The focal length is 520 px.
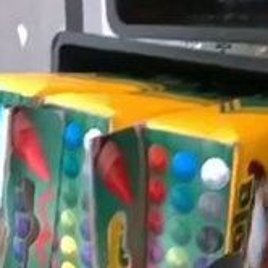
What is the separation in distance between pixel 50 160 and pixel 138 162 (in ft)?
0.103

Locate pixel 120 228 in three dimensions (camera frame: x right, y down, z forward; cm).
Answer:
(-0.3, 2.4, 13.5)

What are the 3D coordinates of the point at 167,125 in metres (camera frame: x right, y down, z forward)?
(0.008, -0.002, 0.127)

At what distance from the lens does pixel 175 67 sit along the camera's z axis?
0.612 feet

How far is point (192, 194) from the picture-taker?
4.86 inches

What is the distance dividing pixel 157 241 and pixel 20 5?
179.5 cm

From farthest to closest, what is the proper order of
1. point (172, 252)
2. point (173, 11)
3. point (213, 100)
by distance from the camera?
point (173, 11) → point (213, 100) → point (172, 252)

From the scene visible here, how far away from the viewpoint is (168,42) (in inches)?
7.37

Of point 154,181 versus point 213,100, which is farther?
point 213,100

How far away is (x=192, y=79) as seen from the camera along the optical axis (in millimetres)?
191

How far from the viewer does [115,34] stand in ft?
0.649

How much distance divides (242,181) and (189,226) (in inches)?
0.69

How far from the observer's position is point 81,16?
167.3cm

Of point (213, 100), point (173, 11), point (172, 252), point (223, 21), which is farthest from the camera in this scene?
point (173, 11)

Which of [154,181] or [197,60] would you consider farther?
[197,60]

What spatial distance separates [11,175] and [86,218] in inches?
1.07

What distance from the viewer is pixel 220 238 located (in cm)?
11.9

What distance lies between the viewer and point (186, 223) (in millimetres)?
125

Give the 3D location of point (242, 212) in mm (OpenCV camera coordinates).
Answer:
(25, 18, 119)

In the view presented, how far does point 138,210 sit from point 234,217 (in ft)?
0.087

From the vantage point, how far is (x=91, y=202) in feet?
0.444

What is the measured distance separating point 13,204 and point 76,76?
5.1 cm
